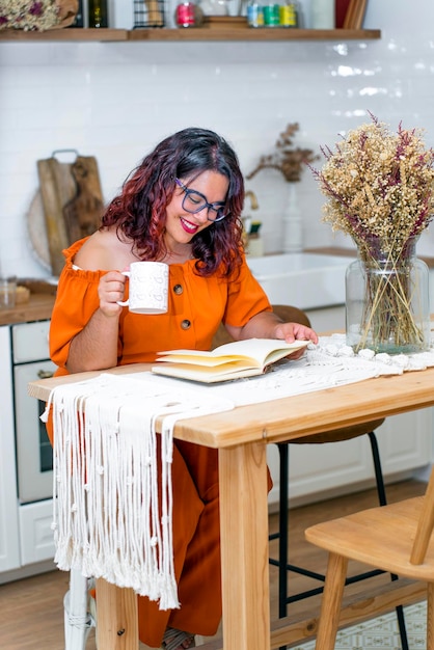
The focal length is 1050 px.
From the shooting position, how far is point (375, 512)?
2328mm

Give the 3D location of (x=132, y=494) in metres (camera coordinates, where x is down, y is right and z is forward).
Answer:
(0.34, -0.17, 2.10)

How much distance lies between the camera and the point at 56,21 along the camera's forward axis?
3773 millimetres

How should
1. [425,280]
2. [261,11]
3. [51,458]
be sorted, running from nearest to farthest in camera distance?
1. [425,280]
2. [51,458]
3. [261,11]

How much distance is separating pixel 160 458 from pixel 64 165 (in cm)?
185

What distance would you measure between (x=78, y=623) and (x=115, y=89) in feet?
7.64

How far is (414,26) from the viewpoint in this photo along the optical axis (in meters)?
4.41

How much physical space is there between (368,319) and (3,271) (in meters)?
1.89

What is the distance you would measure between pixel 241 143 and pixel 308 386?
2588mm

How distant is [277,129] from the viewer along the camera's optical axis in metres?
4.71

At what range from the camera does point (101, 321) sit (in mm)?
2443

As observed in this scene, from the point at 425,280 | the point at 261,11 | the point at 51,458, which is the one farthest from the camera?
the point at 261,11

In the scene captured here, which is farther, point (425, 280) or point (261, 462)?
point (425, 280)

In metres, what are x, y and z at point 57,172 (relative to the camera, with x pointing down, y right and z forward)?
(-0.59, -0.62, 4.06)

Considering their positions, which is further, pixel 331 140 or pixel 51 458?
pixel 331 140

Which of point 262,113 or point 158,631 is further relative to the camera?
point 262,113

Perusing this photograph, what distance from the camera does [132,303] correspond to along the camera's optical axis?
2.26m

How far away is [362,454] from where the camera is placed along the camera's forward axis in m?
4.32

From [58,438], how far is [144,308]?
330 mm

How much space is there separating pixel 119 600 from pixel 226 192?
1.01 m

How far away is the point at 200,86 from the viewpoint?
446cm

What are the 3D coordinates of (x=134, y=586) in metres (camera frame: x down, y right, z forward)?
(0.52, -0.16, 2.09)

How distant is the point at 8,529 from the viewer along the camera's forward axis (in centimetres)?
352
